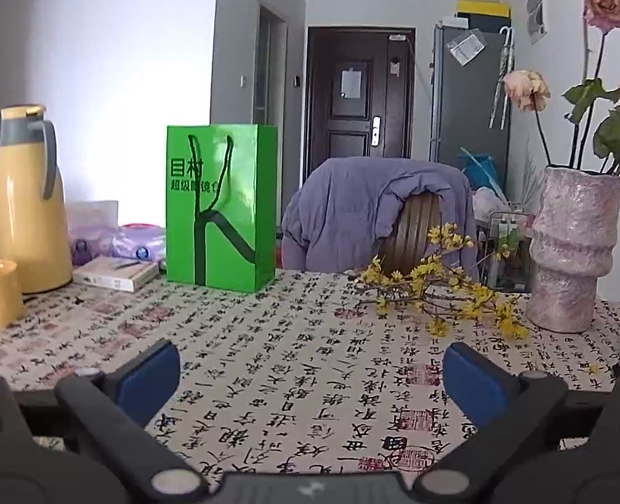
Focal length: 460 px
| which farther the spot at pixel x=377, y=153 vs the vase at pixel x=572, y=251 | The spot at pixel x=377, y=153 |
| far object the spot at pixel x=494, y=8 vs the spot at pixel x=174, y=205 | The spot at pixel x=494, y=8 |
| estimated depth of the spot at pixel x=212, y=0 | 9.0 ft |
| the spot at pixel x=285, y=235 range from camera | 4.8 ft |
